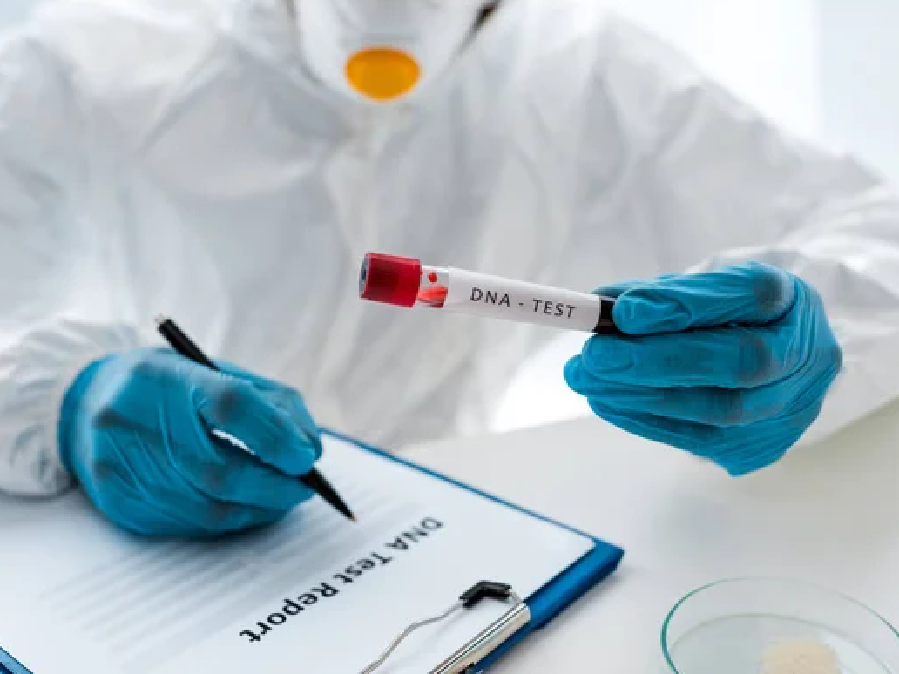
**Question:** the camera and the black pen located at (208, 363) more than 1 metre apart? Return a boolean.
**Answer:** false

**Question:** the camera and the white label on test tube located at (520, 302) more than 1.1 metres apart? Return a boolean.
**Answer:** false

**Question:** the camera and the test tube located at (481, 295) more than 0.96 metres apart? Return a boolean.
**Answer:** false

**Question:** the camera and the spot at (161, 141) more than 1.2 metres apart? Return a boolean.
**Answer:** false

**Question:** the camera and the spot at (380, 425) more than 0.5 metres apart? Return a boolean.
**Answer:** true

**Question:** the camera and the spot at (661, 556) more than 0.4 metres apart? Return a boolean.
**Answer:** true

